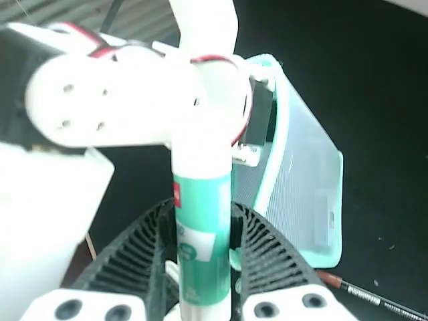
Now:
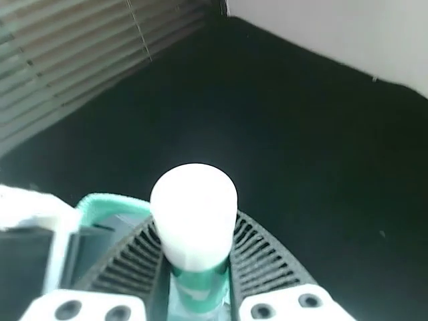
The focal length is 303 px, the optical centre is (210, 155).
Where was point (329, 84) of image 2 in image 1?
[391, 28]
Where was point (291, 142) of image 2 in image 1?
[347, 81]
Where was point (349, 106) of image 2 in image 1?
[410, 49]
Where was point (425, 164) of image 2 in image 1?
out of view
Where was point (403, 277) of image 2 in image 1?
out of view
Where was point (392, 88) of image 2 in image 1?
out of view
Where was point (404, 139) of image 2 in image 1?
out of view
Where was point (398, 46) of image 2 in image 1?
out of view
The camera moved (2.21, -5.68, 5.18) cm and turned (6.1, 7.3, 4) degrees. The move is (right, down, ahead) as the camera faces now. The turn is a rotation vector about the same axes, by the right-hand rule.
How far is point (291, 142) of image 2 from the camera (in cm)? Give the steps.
Match in image 1: (347, 81)
Lens distortion: small
With the camera's turn undone = (347, 81) rotated by (-6.1, -7.3, -4) degrees = (297, 110)
Shift in y = 110 - 142 = -32 px
Pixels from centre = 110 - 155 = -45 px
Depth = (focal length * move down - pixels from centre * move ahead) / shift = (303 * (-5.68) - (-45) * 5.18) / (-32) = (-1721.04 - (-233.1)) / (-32) = -1487.94 / (-32) = 46.5 cm
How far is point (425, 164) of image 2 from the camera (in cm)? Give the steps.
Match in image 1: out of view, so can't triangulate
Depth ≈ 39.1 cm
